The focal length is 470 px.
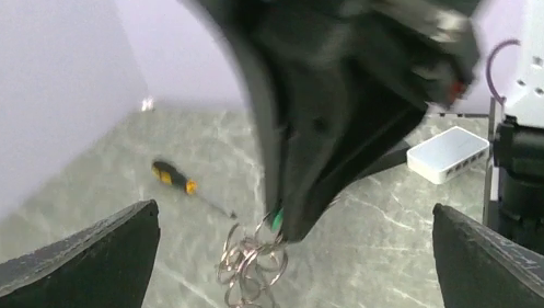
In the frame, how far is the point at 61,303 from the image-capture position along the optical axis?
0.096 meters

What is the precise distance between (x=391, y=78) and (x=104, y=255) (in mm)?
88

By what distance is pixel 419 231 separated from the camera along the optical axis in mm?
556

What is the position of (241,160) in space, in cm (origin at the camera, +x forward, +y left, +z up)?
(77.3, 4.8, -1.1)

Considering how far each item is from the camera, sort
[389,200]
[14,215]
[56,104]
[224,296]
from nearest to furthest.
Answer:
[224,296] → [389,200] → [14,215] → [56,104]

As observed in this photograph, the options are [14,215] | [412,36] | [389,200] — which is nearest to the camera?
[412,36]

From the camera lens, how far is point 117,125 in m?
0.976

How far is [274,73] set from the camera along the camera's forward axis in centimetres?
14.1

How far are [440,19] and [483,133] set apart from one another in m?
0.672

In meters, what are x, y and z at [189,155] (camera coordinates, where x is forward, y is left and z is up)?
(0.819, 0.137, -0.002)

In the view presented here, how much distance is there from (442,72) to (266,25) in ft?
0.201

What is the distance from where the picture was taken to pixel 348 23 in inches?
4.00

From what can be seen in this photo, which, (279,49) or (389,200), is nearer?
(279,49)

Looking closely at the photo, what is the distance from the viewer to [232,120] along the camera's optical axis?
89.6 cm

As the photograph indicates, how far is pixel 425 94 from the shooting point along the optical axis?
0.158 metres

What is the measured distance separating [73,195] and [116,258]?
2.373 feet

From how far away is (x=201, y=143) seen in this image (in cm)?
84.5

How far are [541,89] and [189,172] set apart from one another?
0.528 meters

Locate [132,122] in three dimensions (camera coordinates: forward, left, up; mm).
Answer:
(975, 276, 63)

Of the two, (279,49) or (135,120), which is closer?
(279,49)

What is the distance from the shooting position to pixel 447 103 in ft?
0.534

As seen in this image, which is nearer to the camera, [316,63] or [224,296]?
[316,63]

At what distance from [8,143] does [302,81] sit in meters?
0.778
